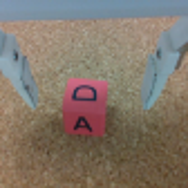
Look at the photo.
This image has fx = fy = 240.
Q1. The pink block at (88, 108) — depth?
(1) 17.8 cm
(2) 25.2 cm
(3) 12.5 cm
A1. (1) 17.8 cm

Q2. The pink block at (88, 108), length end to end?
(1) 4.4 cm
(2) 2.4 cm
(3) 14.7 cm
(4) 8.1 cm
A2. (1) 4.4 cm

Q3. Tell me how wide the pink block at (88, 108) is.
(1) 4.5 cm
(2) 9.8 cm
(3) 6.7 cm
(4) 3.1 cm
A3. (4) 3.1 cm

